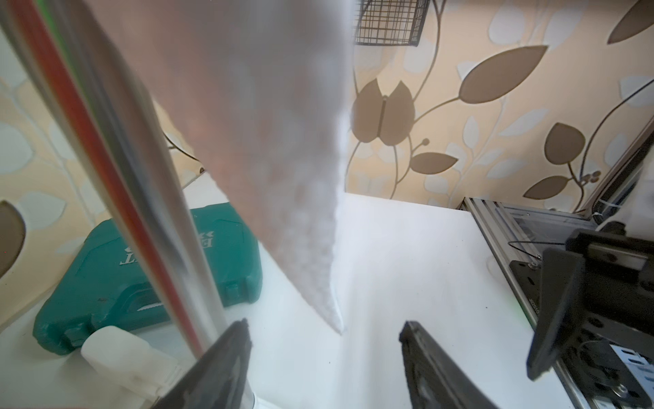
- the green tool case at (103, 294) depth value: 27.8 centimeters
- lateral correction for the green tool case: left by 27.3 centimeters
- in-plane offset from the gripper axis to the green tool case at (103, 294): left by 27.3 centimeters, down by 13.0 centimeters
